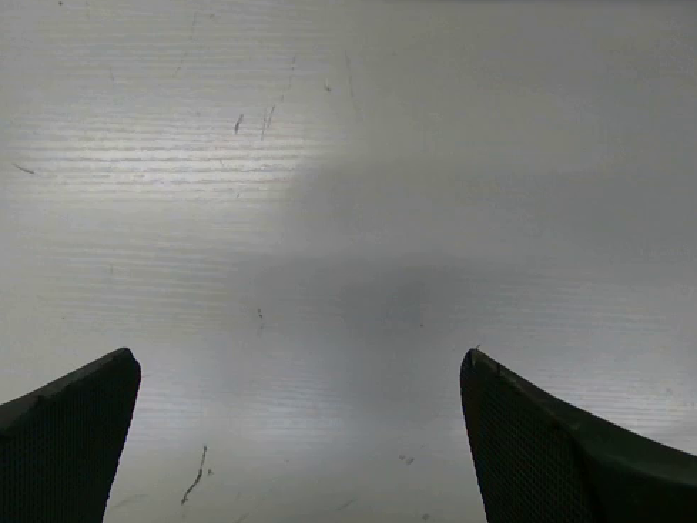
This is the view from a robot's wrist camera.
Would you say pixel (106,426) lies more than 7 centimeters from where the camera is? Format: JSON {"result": true}
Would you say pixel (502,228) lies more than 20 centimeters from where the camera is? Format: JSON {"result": true}
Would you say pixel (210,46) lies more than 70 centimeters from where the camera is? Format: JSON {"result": false}
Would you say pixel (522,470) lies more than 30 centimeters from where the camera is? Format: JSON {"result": false}
